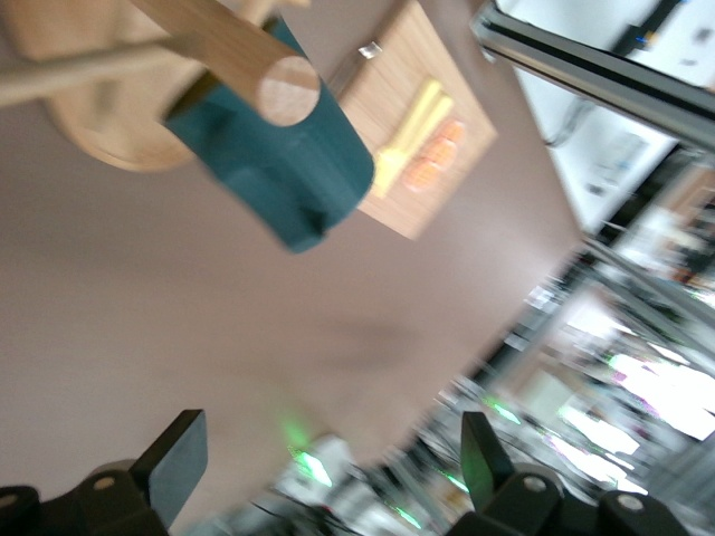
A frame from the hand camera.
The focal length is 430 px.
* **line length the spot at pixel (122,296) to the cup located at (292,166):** 39.1 cm.
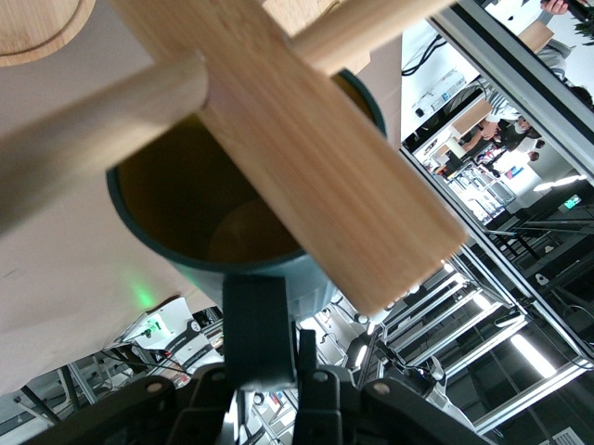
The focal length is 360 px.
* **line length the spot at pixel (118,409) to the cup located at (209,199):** 9.7 cm.
